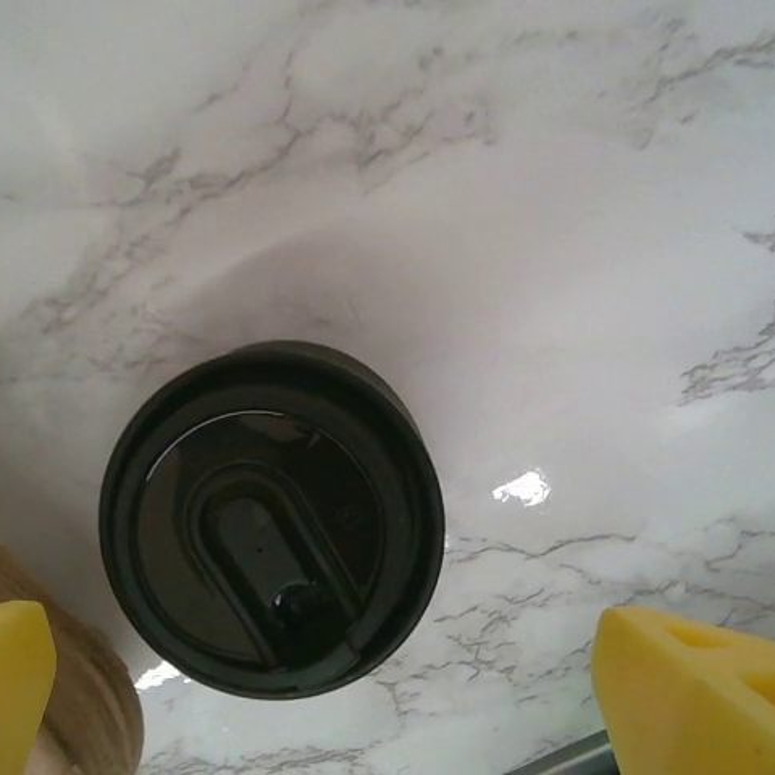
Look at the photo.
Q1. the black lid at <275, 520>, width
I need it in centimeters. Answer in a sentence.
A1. Measured across, the black lid at <275, 520> comes to 8.7 cm.

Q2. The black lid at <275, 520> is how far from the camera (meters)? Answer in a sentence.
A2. The black lid at <275, 520> lies at roughly 0.162 m from the camera.

